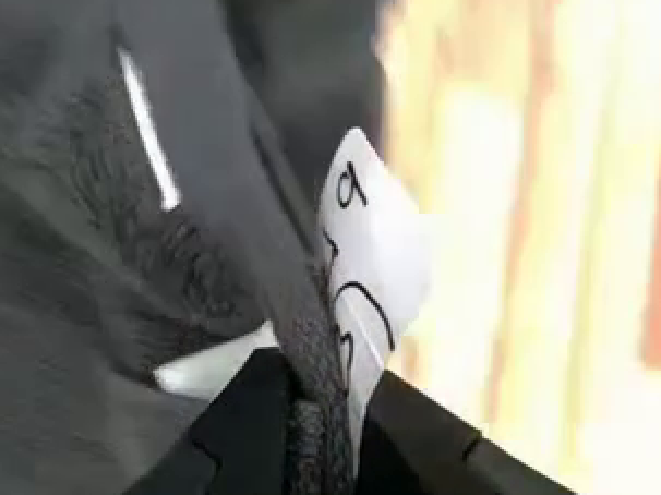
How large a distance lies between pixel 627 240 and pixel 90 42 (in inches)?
10.88

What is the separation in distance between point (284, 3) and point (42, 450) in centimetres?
18.8

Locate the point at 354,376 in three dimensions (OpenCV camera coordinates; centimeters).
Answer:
(0.3, 1.6, 8.9)

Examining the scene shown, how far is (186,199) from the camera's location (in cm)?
23.9

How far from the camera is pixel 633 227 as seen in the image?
37.4 cm

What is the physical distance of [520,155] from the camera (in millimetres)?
345

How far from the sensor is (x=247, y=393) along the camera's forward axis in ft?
0.276

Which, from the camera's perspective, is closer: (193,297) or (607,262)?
(193,297)

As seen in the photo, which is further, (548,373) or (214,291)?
(548,373)

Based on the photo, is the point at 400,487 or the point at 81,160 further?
the point at 81,160

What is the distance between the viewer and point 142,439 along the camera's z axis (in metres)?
0.223

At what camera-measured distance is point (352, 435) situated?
8.5 cm

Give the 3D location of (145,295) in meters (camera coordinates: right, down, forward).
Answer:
(-0.062, 0.016, 0.231)

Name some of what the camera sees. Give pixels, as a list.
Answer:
- white tag [371,280]

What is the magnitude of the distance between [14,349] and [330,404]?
0.499 feet

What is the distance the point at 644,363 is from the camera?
375 millimetres

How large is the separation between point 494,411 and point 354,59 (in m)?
0.171

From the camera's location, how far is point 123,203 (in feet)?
0.750
